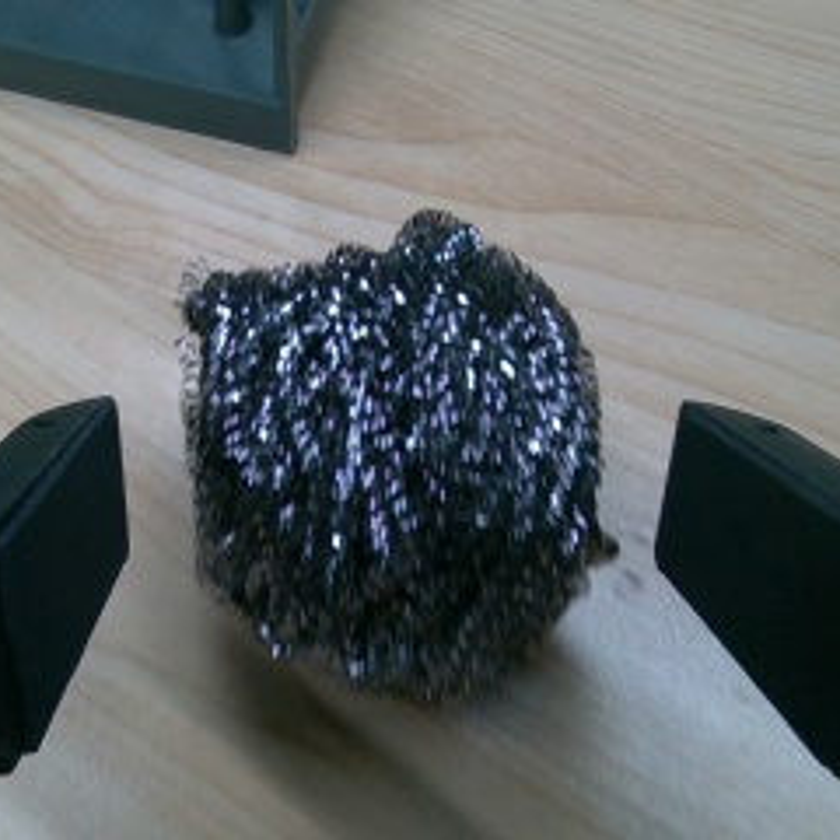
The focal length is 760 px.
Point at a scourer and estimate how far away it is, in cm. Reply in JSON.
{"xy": [390, 393], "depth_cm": 9.3}
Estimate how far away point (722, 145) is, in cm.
17.6
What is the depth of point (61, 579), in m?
0.077
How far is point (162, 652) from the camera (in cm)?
12.0
